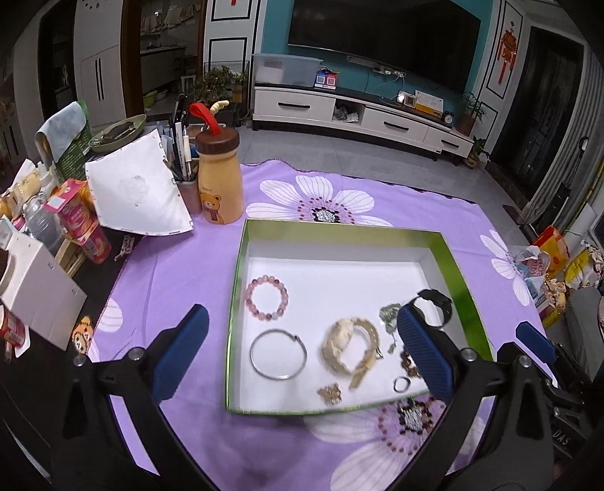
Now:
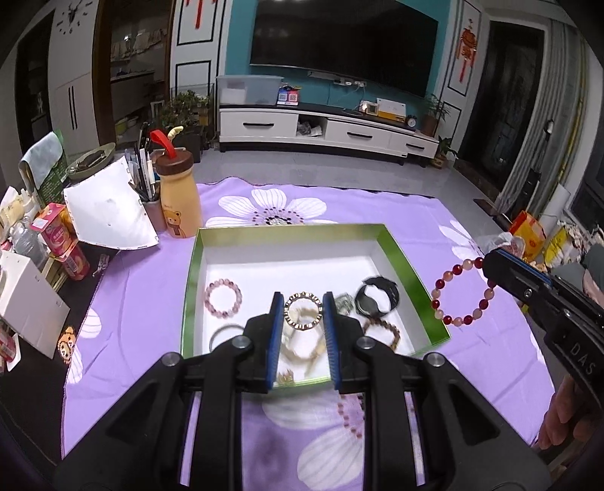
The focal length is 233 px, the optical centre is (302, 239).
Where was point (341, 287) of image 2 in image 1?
[391, 297]
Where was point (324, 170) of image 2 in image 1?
[359, 158]
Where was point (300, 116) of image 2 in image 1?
[337, 101]
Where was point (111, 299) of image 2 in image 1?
[136, 289]
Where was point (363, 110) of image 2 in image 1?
[401, 100]
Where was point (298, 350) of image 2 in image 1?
[347, 363]
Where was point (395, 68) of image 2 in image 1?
[435, 63]
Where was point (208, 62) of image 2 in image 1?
[244, 40]
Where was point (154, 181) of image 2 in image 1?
[190, 159]
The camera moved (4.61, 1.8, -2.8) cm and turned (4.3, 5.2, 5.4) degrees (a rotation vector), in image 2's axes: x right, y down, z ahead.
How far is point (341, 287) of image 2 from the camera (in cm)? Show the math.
In image 1: (391, 297)
Lens distortion: too large to triangulate
Depth ≈ 33.4 cm
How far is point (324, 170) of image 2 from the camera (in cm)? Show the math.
In image 1: (359, 158)
Lens distortion: too large to triangulate
Depth ≈ 167.4 cm
